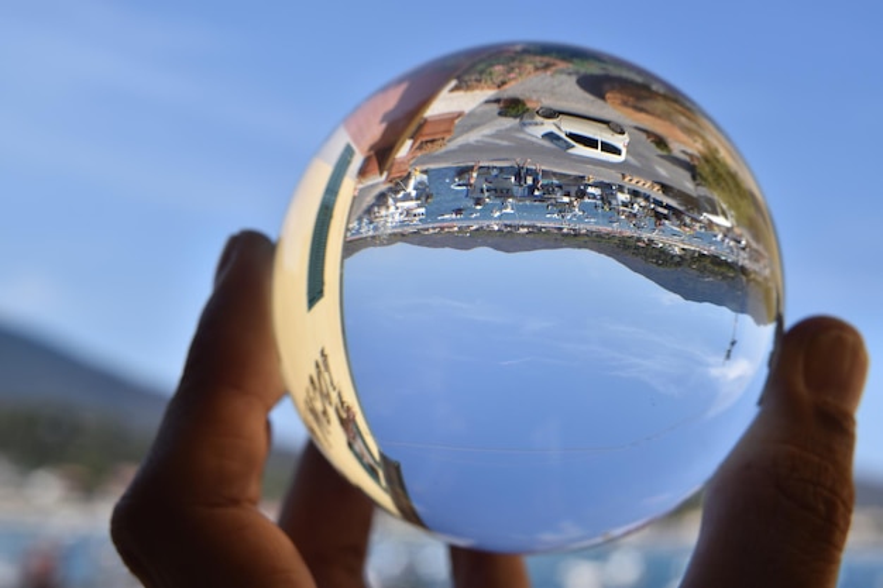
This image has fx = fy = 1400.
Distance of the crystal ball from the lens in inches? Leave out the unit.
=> 9
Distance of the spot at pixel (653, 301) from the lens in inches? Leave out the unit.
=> 9
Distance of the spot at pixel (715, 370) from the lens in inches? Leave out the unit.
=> 9
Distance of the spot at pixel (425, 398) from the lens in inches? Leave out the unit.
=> 9
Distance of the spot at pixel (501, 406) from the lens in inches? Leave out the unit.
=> 9
